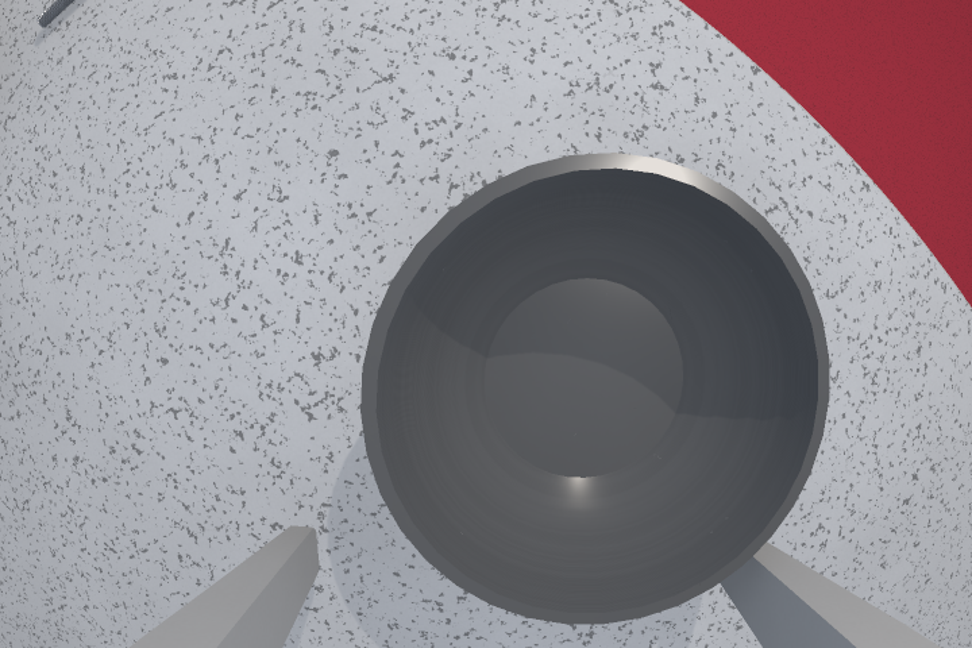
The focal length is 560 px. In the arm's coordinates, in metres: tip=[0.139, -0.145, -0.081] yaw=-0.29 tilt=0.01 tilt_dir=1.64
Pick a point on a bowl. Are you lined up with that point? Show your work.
Bowl: at (594, 389)
Spot straight below the gripper: (518, 540)
Error right in the image ≈ 0.017 m
Error up in the image ≈ 0.043 m
Image right, in the arm's axes = (cos(yaw), sin(yaw)) = (cos(-0.29), sin(-0.29)) = (0.958, -0.286)
Image up, in the arm's axes = (-sin(yaw), cos(yaw)) = (0.286, 0.958)
Move = error right · image right + error up · image up = 0.017 · (0.958, -0.286) + 0.043 · (0.286, 0.958) = (0.029, 0.036) m
Target = tip + move = (0.139, -0.145) + (0.029, 0.036) = (0.168, -0.109) m
Length of the move = √(0.029² + 0.036²) = 0.046 m
Lined up (within 0.02 m)? 0.046 ≥ 0.02, so no
